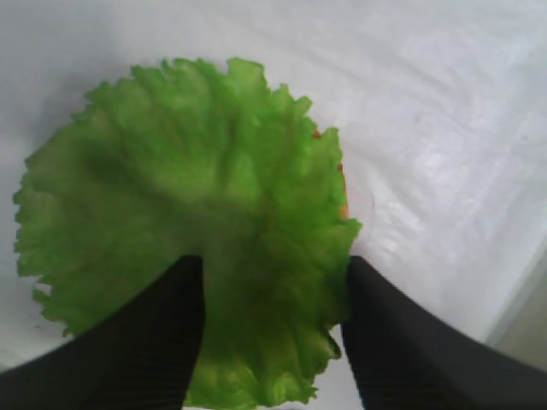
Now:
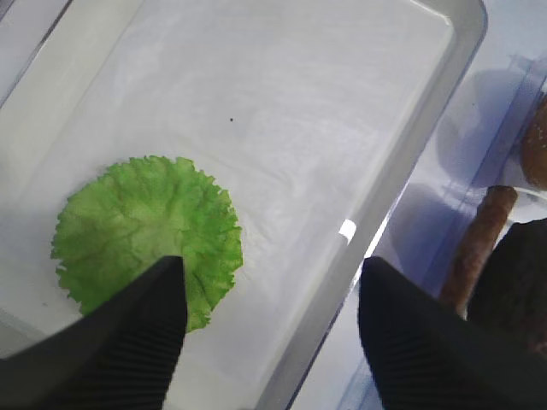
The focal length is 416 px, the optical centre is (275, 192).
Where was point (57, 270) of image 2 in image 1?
[36, 293]
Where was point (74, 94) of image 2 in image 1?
out of view
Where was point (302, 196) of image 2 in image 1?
[492, 126]
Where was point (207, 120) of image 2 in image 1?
out of view
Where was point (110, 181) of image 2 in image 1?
[102, 120]
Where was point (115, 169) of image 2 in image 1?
[105, 96]
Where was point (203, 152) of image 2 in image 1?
[283, 42]
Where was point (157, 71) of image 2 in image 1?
out of view
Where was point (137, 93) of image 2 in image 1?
out of view
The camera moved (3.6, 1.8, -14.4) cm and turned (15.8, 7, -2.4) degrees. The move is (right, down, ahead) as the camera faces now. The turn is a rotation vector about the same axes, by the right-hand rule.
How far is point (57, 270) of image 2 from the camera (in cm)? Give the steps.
Match in image 1: (36, 293)
Lens distortion: small
With the camera's turn undone = (36, 293) rotated by (-15.8, -7, 2.4) degrees = (-80, 429)
Shift in y = 429 - 270 = 159 px
Pixels from centre = 429 - 192 = 237 px
Depth = (focal length × move down - pixels from centre × move ahead) / shift = (416 × 1.8 - 237 × (-14.4)) / 159 = (748.8 - (-3412.8)) / 159 = 4161.6 / 159 = 26.2 cm
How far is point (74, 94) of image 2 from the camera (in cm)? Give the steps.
Match in image 1: out of view, so can't triangulate
Depth ≈ 29.2 cm
